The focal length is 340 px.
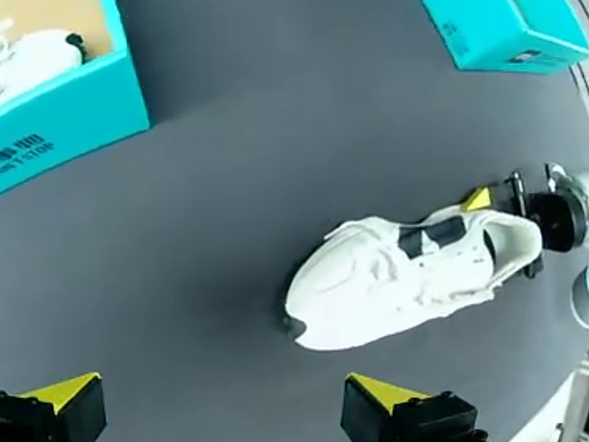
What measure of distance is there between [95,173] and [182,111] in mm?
103

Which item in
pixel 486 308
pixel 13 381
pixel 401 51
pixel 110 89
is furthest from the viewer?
pixel 486 308

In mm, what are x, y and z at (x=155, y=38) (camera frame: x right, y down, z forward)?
(-133, -196, 293)

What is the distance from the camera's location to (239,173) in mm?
315

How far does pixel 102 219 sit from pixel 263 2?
0.985 feet

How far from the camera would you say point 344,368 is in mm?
342

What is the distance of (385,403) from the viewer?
0.282 ft

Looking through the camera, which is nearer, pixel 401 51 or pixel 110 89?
pixel 110 89

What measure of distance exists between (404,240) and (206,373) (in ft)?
0.76

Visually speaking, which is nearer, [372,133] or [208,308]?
[208,308]

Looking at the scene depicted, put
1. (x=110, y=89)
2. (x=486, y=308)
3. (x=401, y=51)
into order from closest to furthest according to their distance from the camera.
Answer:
(x=110, y=89) < (x=401, y=51) < (x=486, y=308)

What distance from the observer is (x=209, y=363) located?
0.982 feet

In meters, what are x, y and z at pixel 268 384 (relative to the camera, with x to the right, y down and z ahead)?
(-0.022, 0.167, 0.316)

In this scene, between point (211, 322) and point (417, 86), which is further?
point (417, 86)

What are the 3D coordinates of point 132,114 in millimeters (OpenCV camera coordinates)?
(-129, -91, 242)

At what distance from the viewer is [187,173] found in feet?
0.98

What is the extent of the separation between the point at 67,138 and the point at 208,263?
0.17 metres

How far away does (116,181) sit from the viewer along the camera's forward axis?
0.916 ft

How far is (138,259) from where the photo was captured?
0.929ft

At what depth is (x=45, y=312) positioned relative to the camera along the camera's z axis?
25.1 centimetres

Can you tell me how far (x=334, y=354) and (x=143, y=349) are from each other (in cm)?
19.9

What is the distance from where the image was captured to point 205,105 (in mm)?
307

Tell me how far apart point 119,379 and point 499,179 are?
54.8cm
